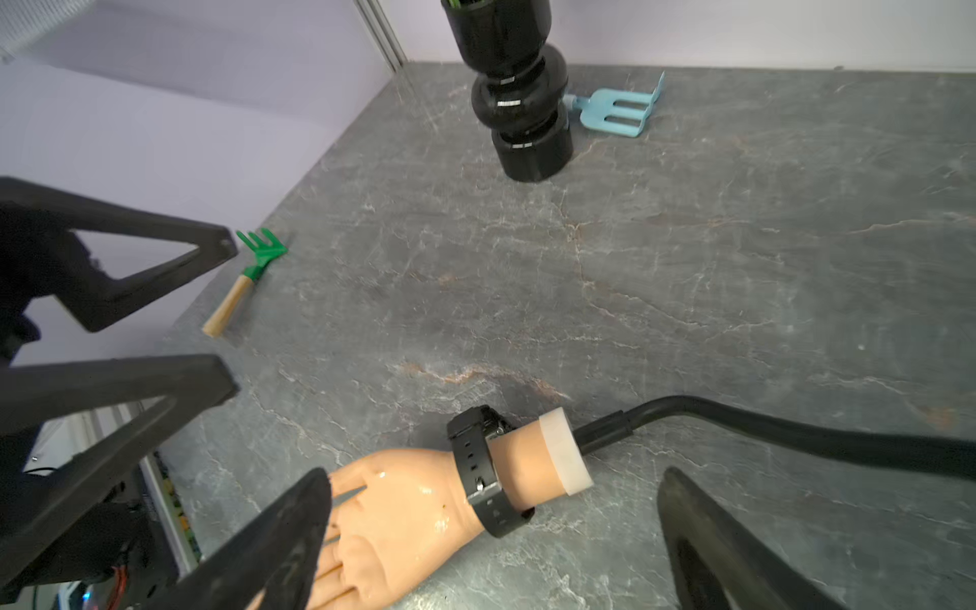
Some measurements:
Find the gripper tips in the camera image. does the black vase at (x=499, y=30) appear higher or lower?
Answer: higher
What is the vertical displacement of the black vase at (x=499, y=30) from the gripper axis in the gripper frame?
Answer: 14.8 cm up
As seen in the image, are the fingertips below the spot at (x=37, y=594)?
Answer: no
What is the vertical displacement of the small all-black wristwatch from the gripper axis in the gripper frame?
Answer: 10.5 cm down
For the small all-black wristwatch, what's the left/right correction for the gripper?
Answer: 0.6 cm to the right
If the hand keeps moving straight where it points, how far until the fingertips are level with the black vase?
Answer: 29.8 cm
